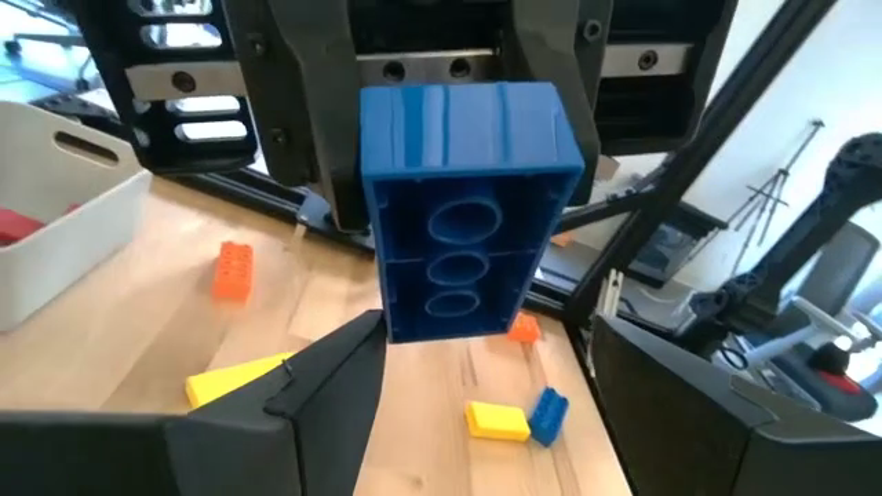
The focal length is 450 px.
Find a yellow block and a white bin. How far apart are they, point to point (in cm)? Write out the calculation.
Yellow block: pixel (498, 422), depth ≈ 43.5 cm
White bin: pixel (59, 172), depth ≈ 41.9 cm
Gap across the image ≈ 48.4 cm
Depth gap = 43.5 - 41.9 = 1.6 cm
Total distance = √(gap across the image² + depth gap²) = √(48.4² + 1.6²) = 48.4 cm
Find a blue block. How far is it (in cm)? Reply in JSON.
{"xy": [473, 166], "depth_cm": 6.7}
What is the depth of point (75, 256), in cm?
34.7
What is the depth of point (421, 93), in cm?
7.1
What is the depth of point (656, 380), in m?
0.076
